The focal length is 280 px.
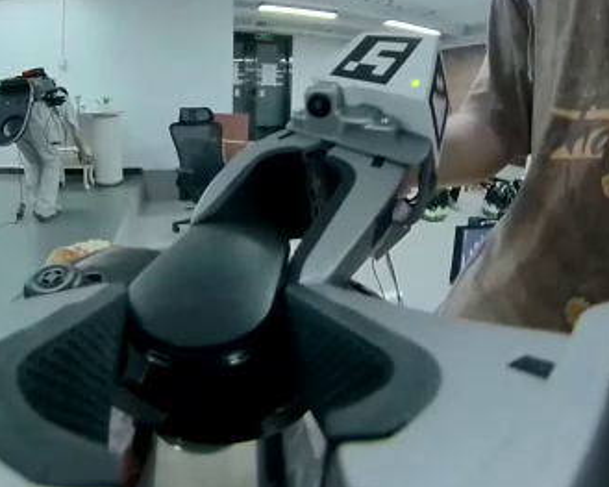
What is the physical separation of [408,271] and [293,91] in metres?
4.11

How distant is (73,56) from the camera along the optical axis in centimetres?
173.4

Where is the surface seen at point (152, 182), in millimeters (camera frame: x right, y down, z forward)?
(-1620, -603, 2667)

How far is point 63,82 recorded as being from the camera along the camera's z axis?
1818 mm

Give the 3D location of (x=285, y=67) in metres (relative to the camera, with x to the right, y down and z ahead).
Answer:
(-0.169, -3.315, 4.705)

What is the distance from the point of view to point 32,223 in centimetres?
137.4

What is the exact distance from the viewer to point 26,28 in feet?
4.30

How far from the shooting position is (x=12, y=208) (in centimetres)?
142.9

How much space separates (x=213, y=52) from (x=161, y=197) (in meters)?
1.74

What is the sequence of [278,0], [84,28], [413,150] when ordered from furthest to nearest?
[278,0] > [84,28] > [413,150]

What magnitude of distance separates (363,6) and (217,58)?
281.7 cm

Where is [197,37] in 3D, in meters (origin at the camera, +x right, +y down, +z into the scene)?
(-1.037, -2.186, 2.275)

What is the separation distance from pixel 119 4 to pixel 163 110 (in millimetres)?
1325

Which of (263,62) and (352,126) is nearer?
(352,126)

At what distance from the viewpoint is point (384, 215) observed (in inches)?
5.76

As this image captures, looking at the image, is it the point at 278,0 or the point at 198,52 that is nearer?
the point at 198,52

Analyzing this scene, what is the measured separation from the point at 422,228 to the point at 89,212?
10.198 ft

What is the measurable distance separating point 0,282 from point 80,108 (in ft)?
6.68

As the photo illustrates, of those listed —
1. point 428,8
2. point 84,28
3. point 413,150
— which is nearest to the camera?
point 413,150

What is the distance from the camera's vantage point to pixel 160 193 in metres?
2.64

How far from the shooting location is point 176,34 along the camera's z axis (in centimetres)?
215.3

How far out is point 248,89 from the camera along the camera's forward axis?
458.2 centimetres

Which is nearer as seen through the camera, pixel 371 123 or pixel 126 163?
pixel 371 123
